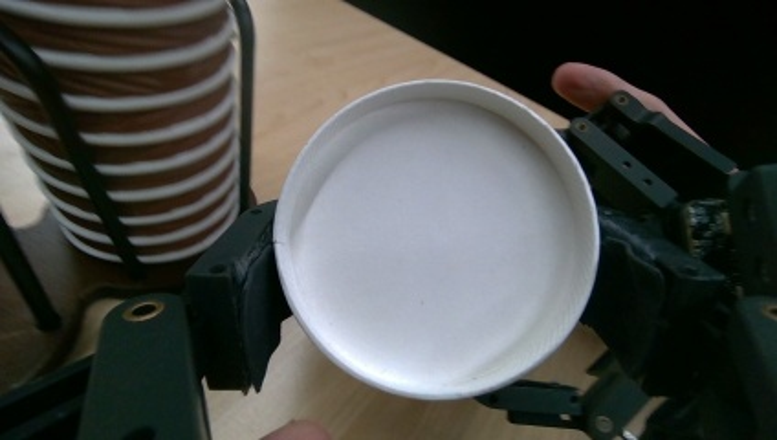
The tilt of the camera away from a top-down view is 48°.
